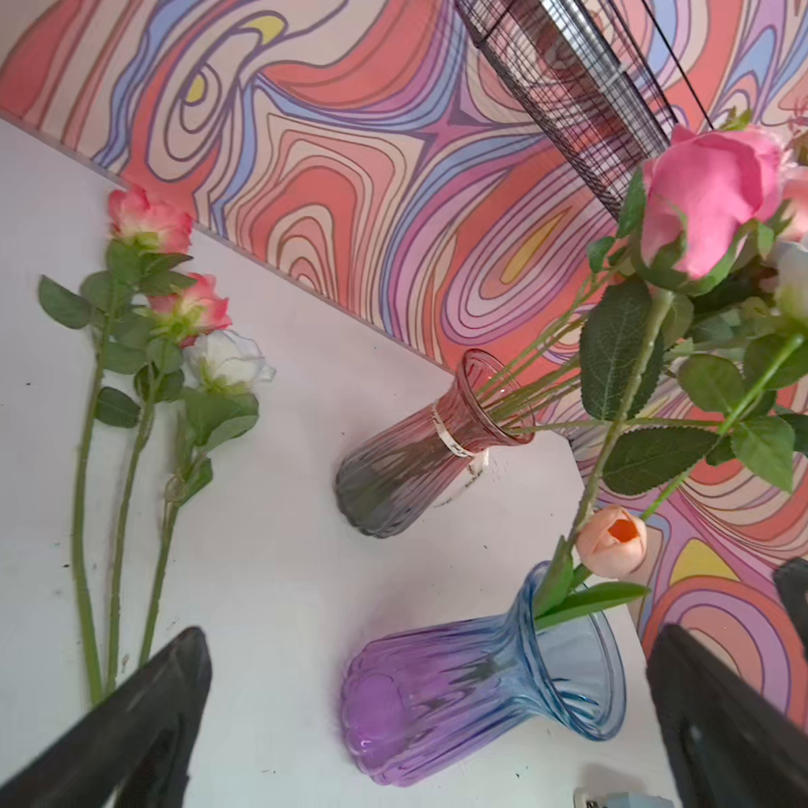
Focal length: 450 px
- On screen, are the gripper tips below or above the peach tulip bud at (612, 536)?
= below
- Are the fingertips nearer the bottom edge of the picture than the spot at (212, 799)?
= no
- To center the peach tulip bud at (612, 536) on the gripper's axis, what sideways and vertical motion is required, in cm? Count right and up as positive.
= +9, -7
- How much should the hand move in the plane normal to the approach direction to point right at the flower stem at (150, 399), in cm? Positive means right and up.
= -25, -10
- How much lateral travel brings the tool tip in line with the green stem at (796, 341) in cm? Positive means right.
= +23
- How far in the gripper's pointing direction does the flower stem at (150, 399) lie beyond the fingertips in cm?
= 30
